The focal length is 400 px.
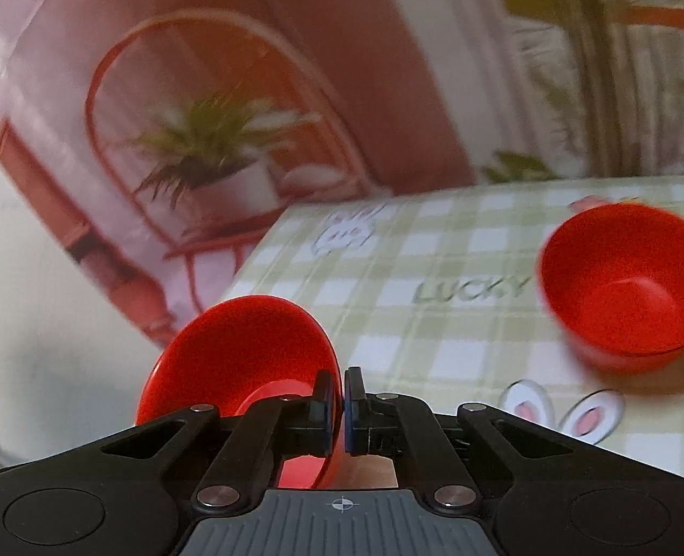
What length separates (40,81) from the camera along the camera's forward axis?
1.495 feet

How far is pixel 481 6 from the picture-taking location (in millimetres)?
294

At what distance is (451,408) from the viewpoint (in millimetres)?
243

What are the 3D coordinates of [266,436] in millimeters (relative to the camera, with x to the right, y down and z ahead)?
(-15, 32, 77)

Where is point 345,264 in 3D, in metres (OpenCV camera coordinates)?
(0.004, -0.014, 0.409)

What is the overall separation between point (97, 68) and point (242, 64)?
23.0cm

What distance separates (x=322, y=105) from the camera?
0.44 meters

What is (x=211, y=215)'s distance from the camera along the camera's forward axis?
2.112ft

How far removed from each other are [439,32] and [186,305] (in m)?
0.69

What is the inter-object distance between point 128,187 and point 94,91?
18.9cm

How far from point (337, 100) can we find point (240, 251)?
35.3 cm

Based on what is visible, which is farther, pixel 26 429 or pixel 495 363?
pixel 26 429

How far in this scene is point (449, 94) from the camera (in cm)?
38.4

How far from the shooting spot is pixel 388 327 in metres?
0.32

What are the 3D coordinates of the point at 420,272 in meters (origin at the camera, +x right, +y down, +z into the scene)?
(0.069, -0.005, 0.352)

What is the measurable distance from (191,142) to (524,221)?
0.44m

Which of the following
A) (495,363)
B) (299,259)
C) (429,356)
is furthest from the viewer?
(299,259)

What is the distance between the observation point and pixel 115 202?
2.118ft

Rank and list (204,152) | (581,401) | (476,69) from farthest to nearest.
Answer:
1. (204,152)
2. (476,69)
3. (581,401)

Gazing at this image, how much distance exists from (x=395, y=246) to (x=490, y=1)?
26.0cm

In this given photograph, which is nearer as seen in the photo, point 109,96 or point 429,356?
point 429,356

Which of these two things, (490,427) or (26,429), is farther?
(26,429)

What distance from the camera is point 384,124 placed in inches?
17.39
